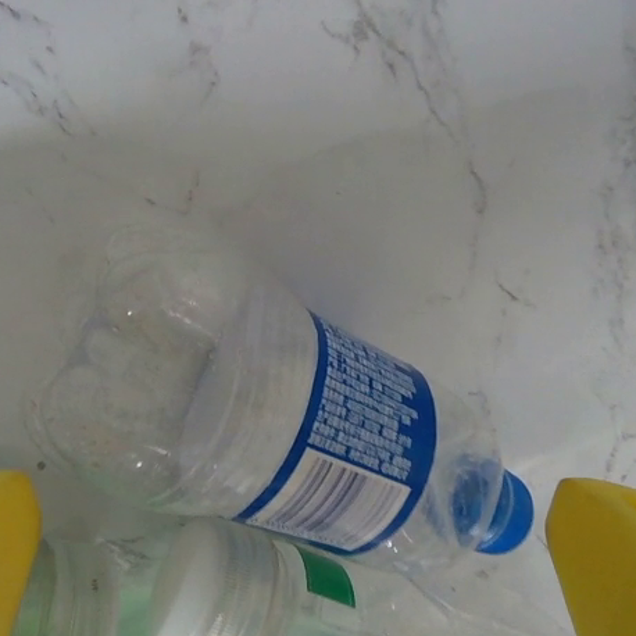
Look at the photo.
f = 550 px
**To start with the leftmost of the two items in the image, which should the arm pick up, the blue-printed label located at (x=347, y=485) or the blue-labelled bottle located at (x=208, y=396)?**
the blue-labelled bottle

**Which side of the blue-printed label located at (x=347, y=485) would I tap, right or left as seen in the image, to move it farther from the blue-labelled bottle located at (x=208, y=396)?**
left

